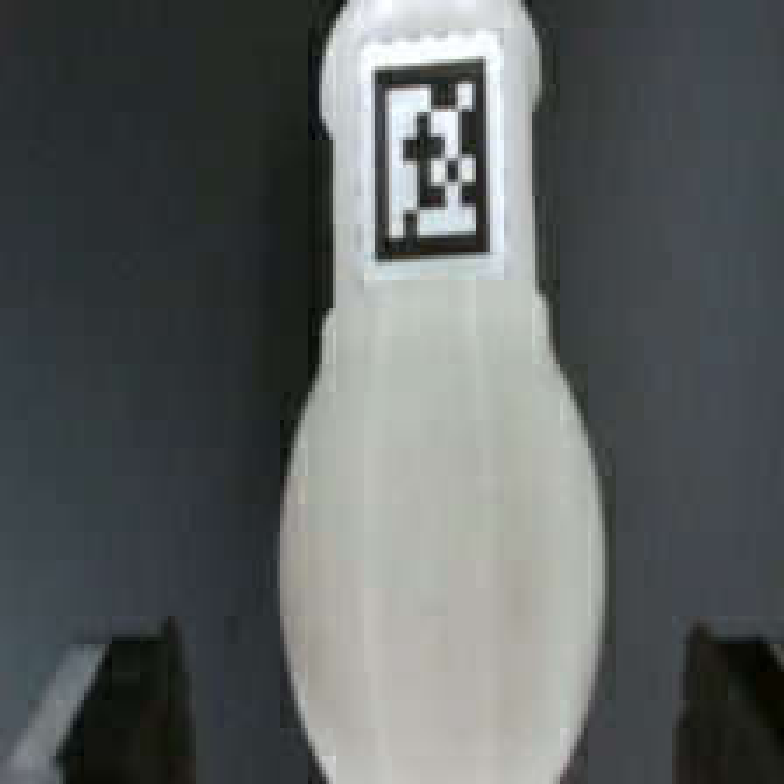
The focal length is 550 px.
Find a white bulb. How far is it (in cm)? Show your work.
Position in the image: (442, 537)
Endpoints: (313, 392), (568, 392)
Span in pixels = 568 − 313 = 255 px
Real span ≈ 4.3 cm
Depth = focal length × real span ÷ span in pixels = 550 × 4.3 ÷ 255 = 9.3 cm
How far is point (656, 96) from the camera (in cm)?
14.1
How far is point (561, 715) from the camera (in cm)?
8.7
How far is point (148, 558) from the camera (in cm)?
13.4
